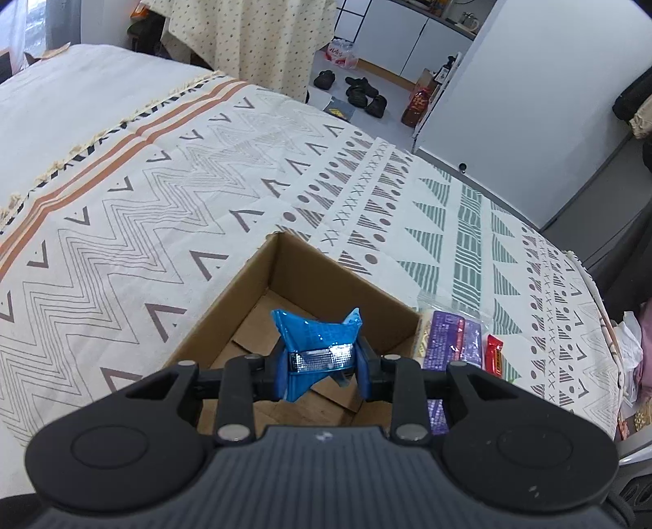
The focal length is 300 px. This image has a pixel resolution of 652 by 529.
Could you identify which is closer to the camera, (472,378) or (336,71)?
(472,378)

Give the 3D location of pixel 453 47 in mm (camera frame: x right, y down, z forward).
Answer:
(1022, -1756, 1734)

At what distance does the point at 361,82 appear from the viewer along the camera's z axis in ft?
5.66

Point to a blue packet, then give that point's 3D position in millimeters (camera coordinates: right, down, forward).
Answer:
(316,333), at (-3, 28, 136)

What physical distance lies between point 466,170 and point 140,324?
1639 mm

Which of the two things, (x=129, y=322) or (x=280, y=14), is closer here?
(x=129, y=322)

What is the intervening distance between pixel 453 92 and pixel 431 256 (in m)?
1.22

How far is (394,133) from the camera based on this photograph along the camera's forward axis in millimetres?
1578

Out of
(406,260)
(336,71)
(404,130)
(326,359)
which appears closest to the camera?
(326,359)

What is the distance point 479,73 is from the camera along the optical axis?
1046mm

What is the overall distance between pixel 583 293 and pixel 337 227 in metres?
0.61

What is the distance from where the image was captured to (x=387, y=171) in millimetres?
534

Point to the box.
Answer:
(228, 321)

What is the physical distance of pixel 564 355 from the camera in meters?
0.40

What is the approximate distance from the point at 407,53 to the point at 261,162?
2329 millimetres

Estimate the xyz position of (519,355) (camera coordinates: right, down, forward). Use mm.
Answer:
(298, 127, 378)

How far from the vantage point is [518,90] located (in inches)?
39.62

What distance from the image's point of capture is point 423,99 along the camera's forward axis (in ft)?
5.03

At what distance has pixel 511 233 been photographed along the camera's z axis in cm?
55.0
